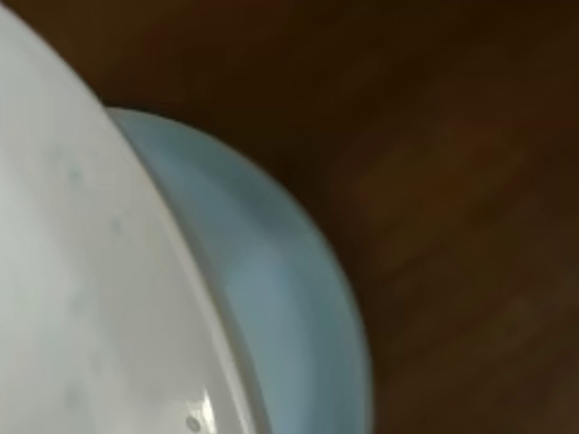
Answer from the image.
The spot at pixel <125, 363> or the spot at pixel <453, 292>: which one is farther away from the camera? The spot at pixel <453, 292>.
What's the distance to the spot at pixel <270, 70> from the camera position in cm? 27.9 centimeters.
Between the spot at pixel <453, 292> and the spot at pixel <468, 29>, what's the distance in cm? 9.2 centimeters.
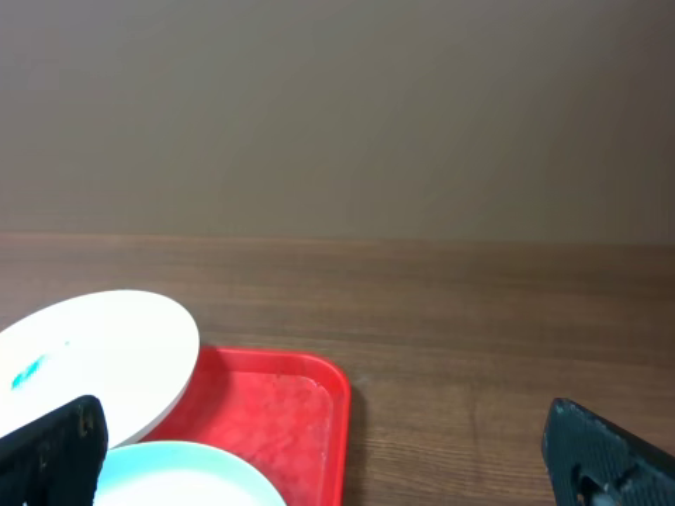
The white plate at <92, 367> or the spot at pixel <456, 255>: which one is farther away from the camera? The spot at pixel <456, 255>.
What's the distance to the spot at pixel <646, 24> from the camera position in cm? 48.1 centimeters.
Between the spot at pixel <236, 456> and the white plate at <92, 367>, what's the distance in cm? 18.1 centimeters.
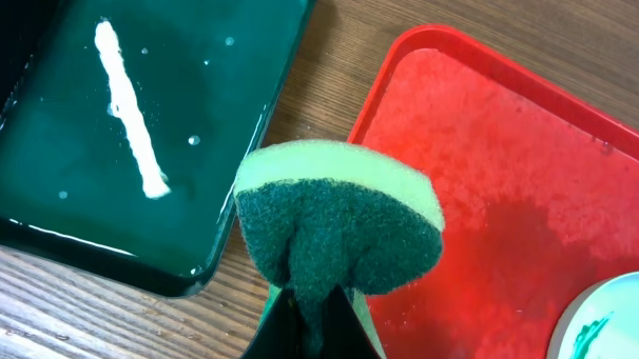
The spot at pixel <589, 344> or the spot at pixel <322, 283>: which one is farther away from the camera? The spot at pixel <589, 344>.
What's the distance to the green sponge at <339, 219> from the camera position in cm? 7.8 centimeters.
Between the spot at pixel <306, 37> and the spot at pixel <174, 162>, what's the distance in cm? 14.5 centimeters.
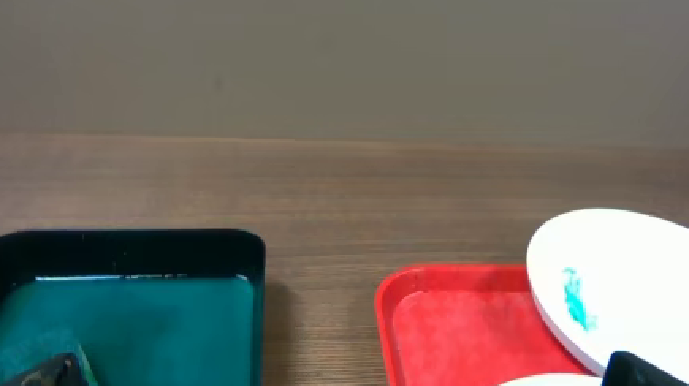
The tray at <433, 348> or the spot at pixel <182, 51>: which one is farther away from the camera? The spot at pixel <182, 51>.
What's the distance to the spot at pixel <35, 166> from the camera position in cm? 51.1 centimeters.
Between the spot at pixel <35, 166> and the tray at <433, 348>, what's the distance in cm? 42.7 centimeters.
